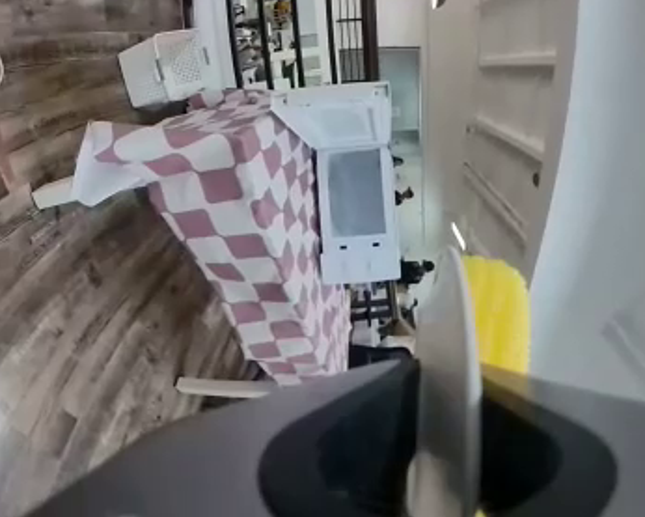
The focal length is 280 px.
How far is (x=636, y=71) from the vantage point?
76.9 centimetres

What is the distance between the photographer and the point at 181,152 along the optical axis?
0.47 metres

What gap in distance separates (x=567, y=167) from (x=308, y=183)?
1685mm

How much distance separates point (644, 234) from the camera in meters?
1.40

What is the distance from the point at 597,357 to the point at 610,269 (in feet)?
4.92

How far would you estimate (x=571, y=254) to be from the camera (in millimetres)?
1674

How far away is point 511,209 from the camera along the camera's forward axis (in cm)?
417.7

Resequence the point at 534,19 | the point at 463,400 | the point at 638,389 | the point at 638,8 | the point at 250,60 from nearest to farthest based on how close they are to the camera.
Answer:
the point at 463,400 → the point at 638,8 → the point at 638,389 → the point at 534,19 → the point at 250,60

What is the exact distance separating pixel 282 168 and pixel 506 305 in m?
0.60

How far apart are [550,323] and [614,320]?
0.94 m

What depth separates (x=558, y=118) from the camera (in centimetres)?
117.6

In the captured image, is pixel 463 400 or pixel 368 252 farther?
pixel 368 252

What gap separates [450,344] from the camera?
0.309 feet

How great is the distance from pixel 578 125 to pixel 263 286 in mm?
1908

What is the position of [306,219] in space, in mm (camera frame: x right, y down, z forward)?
(-47, -110, 815)

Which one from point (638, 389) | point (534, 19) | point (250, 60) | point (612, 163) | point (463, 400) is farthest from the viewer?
point (250, 60)

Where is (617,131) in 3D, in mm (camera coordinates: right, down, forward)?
(1870, -816, 1034)

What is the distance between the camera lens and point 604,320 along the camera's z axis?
6.840 feet

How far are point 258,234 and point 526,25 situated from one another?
16.316 ft

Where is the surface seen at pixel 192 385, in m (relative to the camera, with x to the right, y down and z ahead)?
(-0.575, 0.540, 1.216)

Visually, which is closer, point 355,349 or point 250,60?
point 355,349

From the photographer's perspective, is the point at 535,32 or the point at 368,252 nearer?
the point at 368,252

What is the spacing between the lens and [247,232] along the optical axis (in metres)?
0.58
